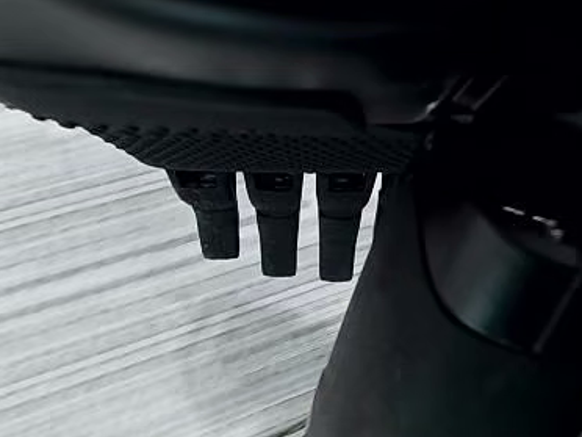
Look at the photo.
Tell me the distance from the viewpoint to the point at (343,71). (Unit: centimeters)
5.6 cm

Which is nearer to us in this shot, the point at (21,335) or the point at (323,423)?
The point at (323,423)

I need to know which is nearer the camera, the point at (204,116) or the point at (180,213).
The point at (204,116)

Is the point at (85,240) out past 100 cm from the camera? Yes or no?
No

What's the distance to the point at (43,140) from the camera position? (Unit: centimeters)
65.9 cm

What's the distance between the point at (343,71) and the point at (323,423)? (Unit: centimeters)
5.4 cm

